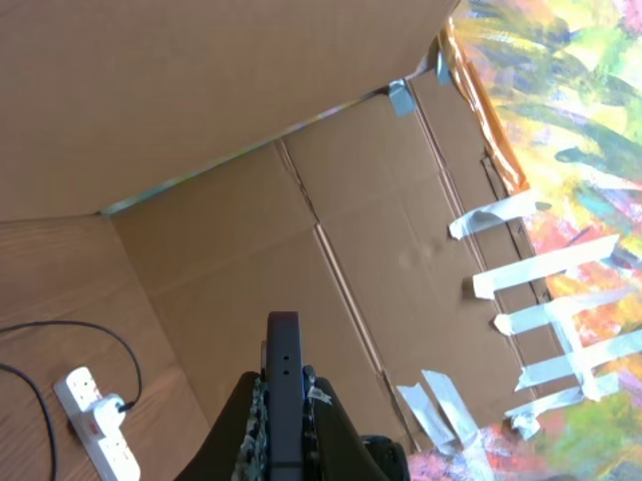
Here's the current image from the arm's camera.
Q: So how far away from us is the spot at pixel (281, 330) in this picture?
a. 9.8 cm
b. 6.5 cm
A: a. 9.8 cm
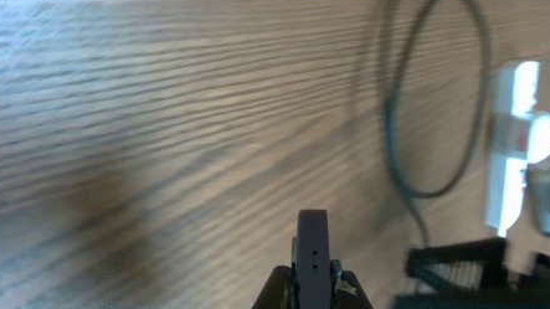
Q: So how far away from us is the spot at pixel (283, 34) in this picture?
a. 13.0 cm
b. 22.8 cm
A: b. 22.8 cm
